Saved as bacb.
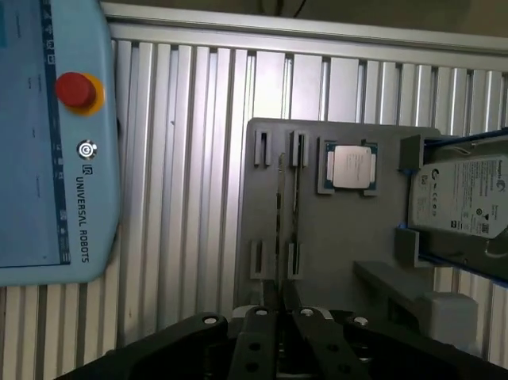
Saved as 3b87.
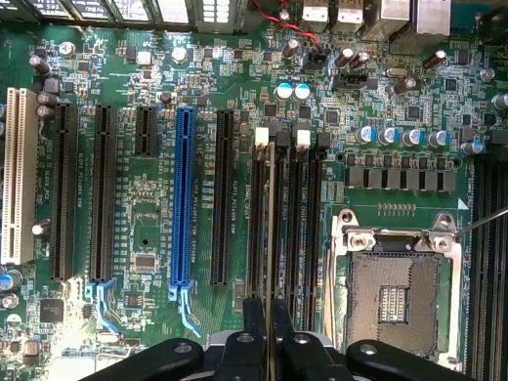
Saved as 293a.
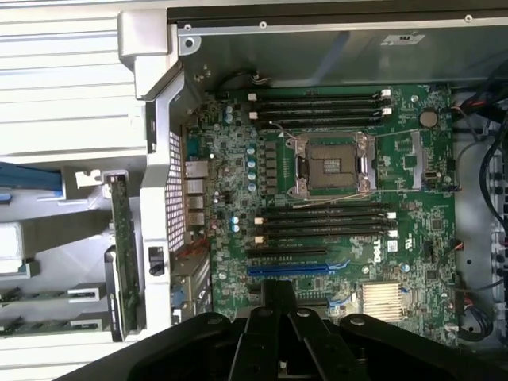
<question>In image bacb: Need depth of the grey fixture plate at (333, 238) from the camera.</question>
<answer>0.324 metres</answer>
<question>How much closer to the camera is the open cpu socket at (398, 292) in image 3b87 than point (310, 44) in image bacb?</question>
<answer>0.117 metres</answer>
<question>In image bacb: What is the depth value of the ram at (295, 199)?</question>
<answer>0.315 metres</answer>
